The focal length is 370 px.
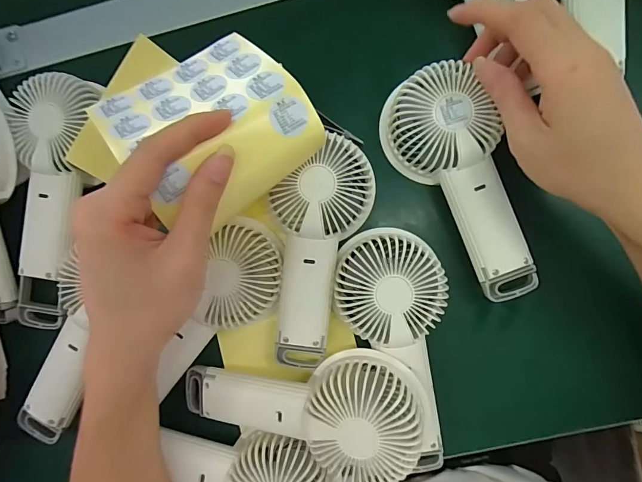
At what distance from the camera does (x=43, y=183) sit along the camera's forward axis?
0.28 metres

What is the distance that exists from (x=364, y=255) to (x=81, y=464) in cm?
24.4

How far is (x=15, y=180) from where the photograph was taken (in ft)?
0.92

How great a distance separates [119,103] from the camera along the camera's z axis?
0.22 meters

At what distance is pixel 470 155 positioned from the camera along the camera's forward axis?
0.27 metres

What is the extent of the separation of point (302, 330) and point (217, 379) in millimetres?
77

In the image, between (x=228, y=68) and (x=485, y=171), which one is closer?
(x=228, y=68)

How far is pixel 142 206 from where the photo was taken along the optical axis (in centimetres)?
18.2

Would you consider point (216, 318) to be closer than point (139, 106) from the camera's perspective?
No

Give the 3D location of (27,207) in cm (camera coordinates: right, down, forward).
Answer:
(-23.4, -2.7, 28.4)

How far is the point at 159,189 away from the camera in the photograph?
197mm

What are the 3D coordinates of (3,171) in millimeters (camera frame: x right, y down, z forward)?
(-243, -53, 272)

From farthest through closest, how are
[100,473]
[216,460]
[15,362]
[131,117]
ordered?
[15,362], [216,460], [100,473], [131,117]

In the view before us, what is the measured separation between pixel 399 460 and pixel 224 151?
0.22 m

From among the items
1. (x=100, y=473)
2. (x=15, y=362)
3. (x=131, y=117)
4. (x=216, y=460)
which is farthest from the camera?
(x=15, y=362)

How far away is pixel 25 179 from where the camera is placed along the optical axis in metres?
0.28

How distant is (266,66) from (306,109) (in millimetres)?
38

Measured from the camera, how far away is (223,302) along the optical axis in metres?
0.27

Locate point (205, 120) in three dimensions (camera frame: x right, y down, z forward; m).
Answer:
(-0.062, -0.064, 0.195)

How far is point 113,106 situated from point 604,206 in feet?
0.98

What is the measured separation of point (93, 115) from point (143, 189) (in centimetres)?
8.2

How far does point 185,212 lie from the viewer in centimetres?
19.5
